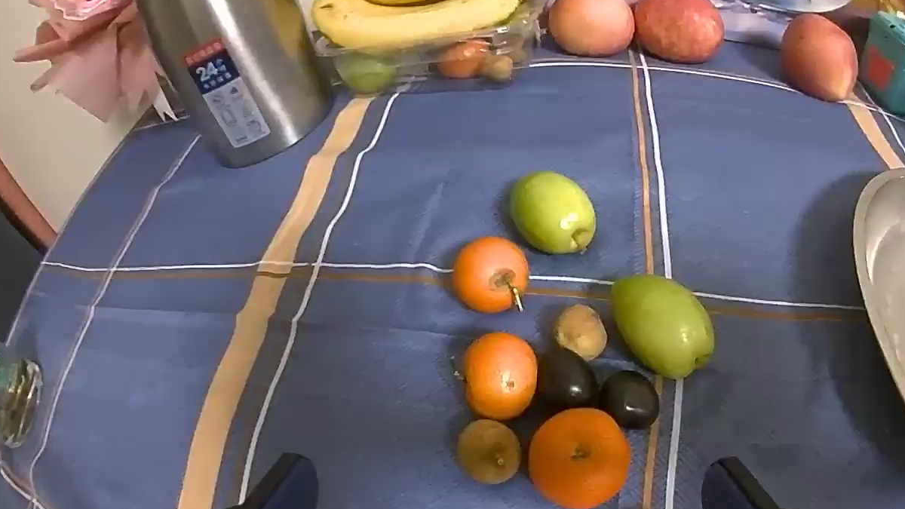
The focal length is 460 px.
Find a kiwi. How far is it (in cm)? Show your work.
Position in the image: (487, 449)
Opposite edges: (456, 451), (520, 451)
Size in pixels = 520 - 456 = 64 px
True size ≈ 2.5 cm
Depth = focal length * true size / size in pixels = 460 * 2.5 / 64 = 18.0 cm
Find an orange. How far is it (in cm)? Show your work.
Position in the image: (579, 458)
Opposite edges: (533, 483), (624, 435)
Size in pixels = sqrt((624 - 533)^2 + (483 - 435)^2) = 103 px
True size ≈ 3.8 cm
Depth = focal length * true size / size in pixels = 460 * 3.8 / 103 = 17.0 cm
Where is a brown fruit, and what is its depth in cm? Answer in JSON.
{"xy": [818, 57], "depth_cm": 26.6}
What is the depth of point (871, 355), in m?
0.190
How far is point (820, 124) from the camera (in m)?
0.280
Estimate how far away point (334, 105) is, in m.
0.355
